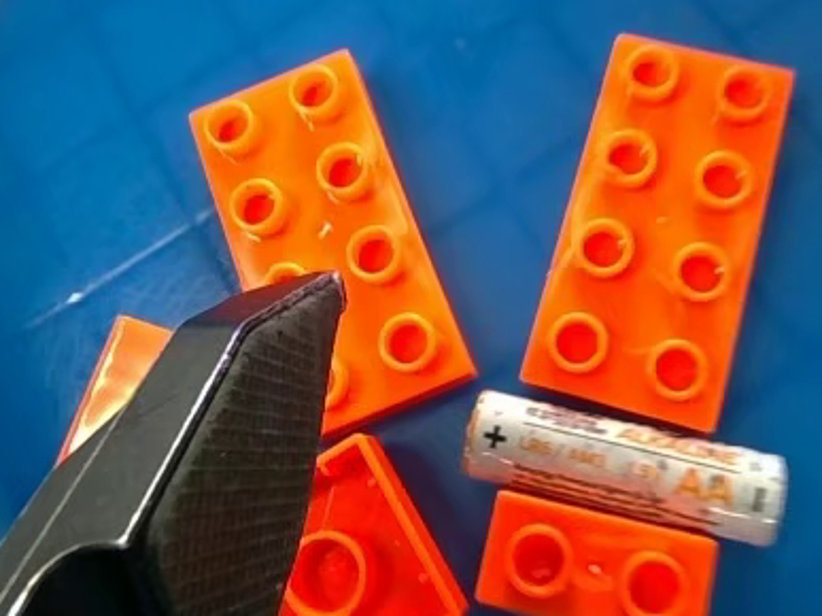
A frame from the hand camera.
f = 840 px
Measuring in pixels up from the bottom edge of the photo, is the orange brick at pixel x=651, y=275 at a greater height than the battery at pixel x=612, y=466? Yes.
If your eyes travel up the frame, which of the orange brick at pixel x=651, y=275 or the battery at pixel x=612, y=466 is the final one they meet? The orange brick.
